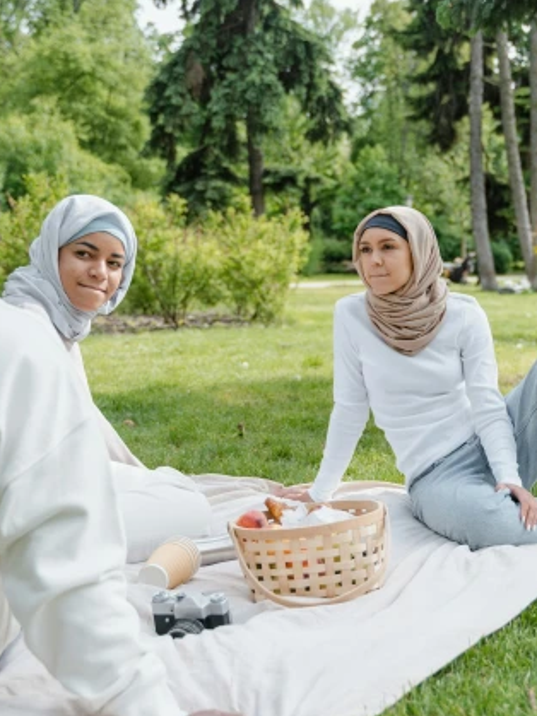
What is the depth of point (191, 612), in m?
2.90
